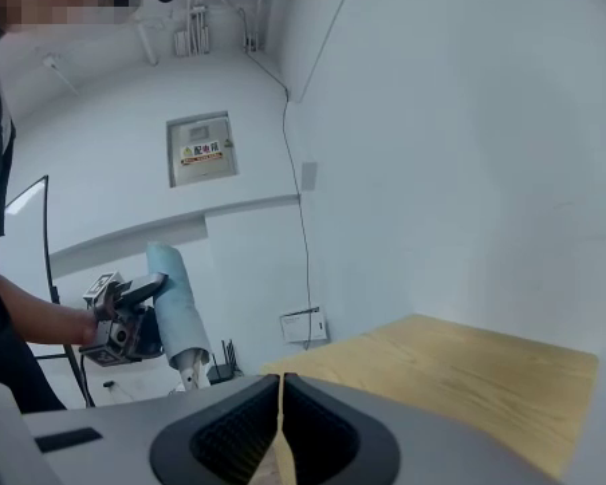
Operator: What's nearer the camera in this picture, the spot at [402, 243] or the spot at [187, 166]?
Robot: the spot at [402, 243]
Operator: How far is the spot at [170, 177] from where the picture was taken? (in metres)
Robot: 1.23 meters
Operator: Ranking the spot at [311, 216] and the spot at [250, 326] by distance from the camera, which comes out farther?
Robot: the spot at [311, 216]
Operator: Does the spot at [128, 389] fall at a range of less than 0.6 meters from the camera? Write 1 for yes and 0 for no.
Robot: 0
